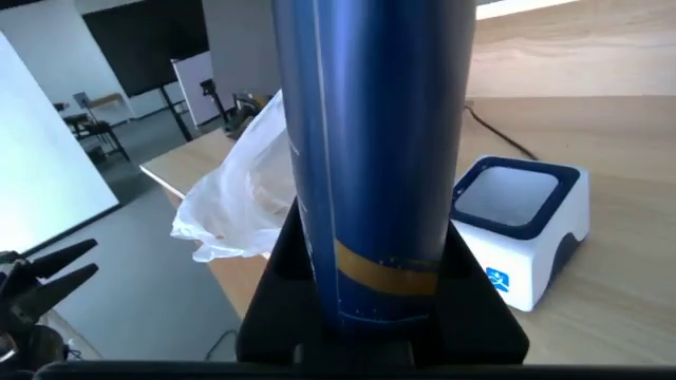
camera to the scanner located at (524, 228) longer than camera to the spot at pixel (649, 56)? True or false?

false

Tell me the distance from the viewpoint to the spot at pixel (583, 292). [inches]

10.1 in

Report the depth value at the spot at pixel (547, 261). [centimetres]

24.4 cm

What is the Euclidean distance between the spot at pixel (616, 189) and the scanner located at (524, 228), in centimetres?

17.9 cm

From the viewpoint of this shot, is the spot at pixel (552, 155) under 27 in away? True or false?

true

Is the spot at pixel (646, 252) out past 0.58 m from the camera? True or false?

false

